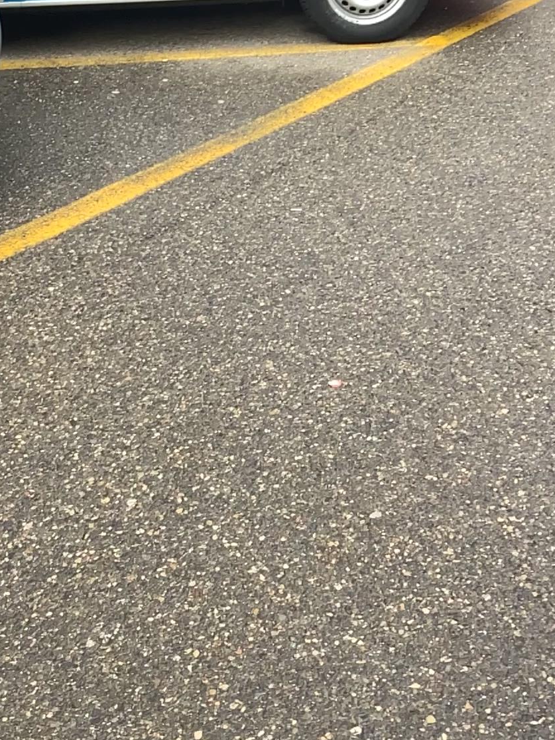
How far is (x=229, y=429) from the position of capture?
2520 mm

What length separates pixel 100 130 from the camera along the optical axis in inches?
166

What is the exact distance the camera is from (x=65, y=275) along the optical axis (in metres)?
3.19

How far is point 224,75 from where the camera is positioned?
4788mm

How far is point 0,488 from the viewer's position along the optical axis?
2.33 meters

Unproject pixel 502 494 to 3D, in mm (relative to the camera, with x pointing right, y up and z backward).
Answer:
(488, -267, -2308)

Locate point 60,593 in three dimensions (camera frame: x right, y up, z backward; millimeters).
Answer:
(-419, -429, -2062)

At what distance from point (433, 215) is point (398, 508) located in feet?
4.95

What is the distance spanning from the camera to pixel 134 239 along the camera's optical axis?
11.1 feet

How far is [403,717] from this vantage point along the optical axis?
5.92 feet

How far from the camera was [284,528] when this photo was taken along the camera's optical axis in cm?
221

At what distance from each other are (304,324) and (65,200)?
1.17 m

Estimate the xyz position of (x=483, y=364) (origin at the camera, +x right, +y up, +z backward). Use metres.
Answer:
(0.53, 0.02, -2.75)

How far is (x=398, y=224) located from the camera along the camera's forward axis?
346 cm

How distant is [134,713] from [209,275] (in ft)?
5.29
